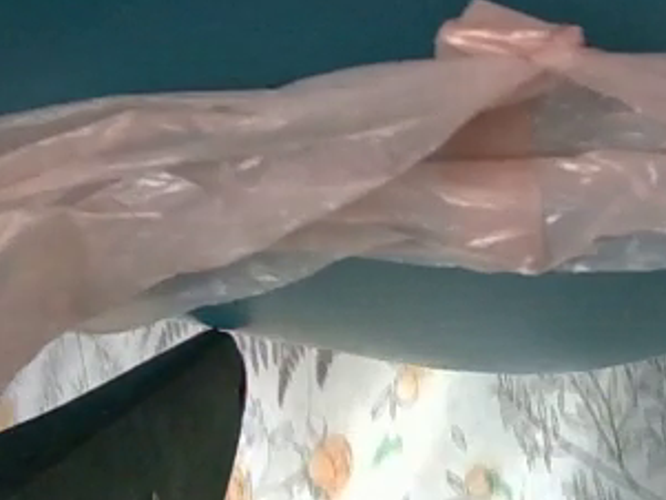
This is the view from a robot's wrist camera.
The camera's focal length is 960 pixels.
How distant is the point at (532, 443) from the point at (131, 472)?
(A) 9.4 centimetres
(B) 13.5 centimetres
(B) 13.5 centimetres
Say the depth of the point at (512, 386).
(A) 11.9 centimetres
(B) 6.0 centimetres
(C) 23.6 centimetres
(C) 23.6 centimetres
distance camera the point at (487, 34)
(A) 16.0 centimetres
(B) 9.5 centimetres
(B) 9.5 centimetres
